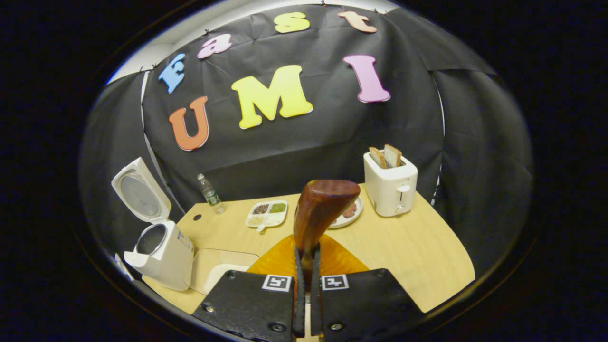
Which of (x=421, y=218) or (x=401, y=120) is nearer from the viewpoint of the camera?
(x=421, y=218)

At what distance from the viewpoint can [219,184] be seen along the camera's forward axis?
2.464 feet

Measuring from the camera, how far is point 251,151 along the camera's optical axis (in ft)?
2.260

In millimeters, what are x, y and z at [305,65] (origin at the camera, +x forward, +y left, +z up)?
(549, -4, 591)

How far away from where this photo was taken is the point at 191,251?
1.111 feet

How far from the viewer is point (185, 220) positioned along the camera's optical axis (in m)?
0.612

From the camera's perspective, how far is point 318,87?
0.586 metres

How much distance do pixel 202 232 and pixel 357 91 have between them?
3.264 feet

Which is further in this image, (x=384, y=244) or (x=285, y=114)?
(x=285, y=114)

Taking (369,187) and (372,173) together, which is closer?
(372,173)

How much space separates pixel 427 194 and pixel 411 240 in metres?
0.719

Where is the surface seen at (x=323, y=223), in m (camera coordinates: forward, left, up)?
(0.089, -0.012, -0.034)

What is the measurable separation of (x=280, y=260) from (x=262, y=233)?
42.7 cm

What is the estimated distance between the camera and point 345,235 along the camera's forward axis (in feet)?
1.296

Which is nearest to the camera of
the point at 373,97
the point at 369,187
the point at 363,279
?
the point at 363,279

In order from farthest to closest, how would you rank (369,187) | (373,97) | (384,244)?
(373,97) → (369,187) → (384,244)

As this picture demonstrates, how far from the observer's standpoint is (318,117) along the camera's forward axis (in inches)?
24.80

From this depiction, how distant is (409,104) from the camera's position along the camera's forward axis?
0.565 m

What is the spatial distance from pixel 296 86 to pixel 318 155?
15.26 inches

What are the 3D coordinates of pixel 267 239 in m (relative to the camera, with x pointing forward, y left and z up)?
(0.441, 0.121, -0.235)

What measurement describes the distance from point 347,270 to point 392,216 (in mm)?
418

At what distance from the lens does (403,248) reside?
284 millimetres

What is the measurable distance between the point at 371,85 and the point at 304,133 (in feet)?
1.396
